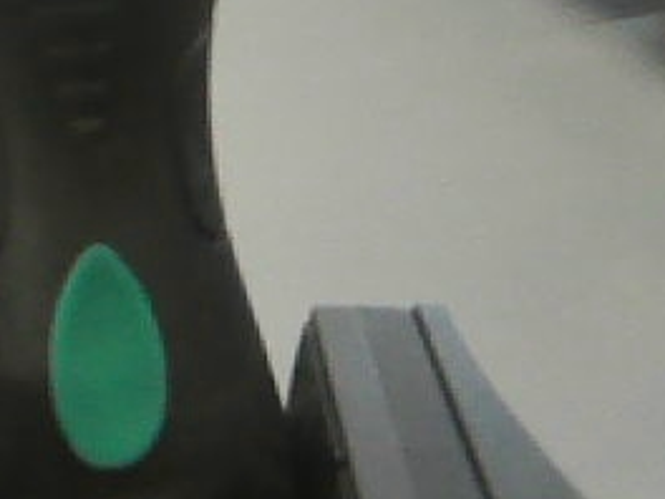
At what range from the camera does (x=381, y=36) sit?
7.347 ft

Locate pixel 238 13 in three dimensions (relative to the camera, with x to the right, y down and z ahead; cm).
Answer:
(-16.7, -42.8, 225.1)

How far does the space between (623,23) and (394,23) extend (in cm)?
40.6

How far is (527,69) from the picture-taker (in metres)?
2.185

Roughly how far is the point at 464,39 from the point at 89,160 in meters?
2.193

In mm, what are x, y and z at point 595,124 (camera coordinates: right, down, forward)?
(415, -203, 2080)

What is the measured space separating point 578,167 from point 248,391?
1.918m

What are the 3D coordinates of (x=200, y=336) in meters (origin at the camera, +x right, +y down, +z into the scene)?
(-0.012, 0.008, 0.111)

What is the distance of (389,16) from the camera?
2.287 m

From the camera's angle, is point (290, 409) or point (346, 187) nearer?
point (290, 409)

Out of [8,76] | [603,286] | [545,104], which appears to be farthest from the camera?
[545,104]

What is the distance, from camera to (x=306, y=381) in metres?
0.111

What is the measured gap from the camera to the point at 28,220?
0.103m

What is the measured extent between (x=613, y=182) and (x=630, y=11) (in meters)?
0.527

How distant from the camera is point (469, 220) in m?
1.872

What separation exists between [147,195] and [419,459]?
0.031 meters

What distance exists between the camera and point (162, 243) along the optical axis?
10.7 centimetres

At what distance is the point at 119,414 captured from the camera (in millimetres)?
110

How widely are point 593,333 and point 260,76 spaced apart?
0.713 metres

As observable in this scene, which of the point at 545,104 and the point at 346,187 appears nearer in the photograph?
the point at 346,187

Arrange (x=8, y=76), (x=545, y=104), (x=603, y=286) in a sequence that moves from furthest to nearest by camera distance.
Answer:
1. (x=545, y=104)
2. (x=603, y=286)
3. (x=8, y=76)

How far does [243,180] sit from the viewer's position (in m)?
1.895
